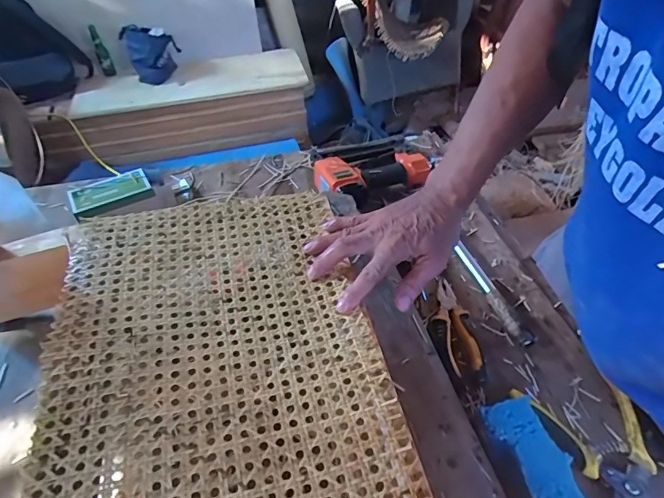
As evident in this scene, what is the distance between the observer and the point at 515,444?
43.1 cm

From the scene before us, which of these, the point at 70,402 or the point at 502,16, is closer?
the point at 70,402

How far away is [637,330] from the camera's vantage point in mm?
298

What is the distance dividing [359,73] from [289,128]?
0.599 meters

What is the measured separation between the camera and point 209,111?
1.799 metres

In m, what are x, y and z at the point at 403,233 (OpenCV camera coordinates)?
(0.078, -0.017, 0.465)

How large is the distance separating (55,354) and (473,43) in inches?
106.12

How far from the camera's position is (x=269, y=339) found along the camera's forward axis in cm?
43.6

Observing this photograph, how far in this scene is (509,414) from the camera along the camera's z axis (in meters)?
0.451

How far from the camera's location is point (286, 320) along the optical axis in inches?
17.89

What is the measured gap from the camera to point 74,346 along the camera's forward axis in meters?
0.390

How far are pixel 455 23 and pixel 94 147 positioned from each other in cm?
185.2

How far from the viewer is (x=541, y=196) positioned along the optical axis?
6.914ft

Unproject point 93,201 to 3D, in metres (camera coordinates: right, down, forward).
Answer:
(-0.359, -0.072, 0.648)

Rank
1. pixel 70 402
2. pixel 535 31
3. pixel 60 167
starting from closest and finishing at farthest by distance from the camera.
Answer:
pixel 70 402 → pixel 535 31 → pixel 60 167

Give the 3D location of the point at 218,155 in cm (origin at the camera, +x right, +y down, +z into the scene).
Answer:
(-49.6, -41.0, 187.8)

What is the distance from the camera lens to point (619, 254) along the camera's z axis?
0.280m

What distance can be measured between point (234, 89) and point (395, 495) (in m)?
1.825

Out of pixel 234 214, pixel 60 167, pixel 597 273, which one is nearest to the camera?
pixel 597 273

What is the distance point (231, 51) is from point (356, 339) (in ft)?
6.195

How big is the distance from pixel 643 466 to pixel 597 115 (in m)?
0.395

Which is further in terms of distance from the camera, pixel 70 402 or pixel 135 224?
pixel 135 224
